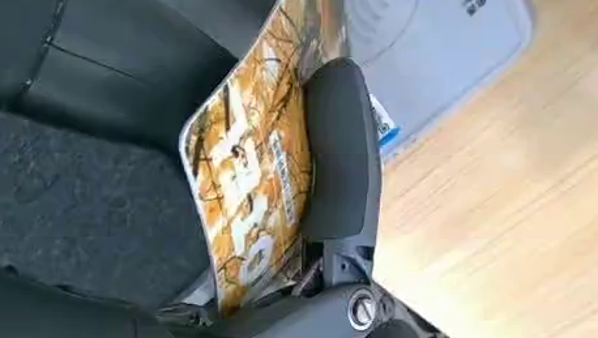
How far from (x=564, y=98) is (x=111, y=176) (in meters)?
0.976

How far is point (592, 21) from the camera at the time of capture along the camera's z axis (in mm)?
216

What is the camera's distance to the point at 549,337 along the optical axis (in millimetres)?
355

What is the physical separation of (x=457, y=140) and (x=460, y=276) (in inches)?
3.50

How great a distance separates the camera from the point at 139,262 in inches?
48.90

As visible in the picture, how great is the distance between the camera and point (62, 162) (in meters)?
1.040

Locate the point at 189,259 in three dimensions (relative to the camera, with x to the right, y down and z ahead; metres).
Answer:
(-0.248, 0.206, 1.282)

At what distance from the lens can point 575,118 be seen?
24.4cm

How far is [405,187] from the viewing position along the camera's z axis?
0.240 m

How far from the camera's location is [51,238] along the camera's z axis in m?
1.128

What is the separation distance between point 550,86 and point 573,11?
0.031 metres

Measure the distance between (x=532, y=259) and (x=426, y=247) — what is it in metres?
0.072

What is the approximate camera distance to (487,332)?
328mm

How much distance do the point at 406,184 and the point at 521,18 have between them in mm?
89

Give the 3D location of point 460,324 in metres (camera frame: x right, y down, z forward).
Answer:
(0.091, 0.088, 0.315)

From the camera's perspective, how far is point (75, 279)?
1.210 m

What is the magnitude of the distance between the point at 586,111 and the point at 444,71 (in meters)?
0.107

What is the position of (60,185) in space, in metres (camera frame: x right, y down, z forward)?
(-0.450, 0.033, 1.067)
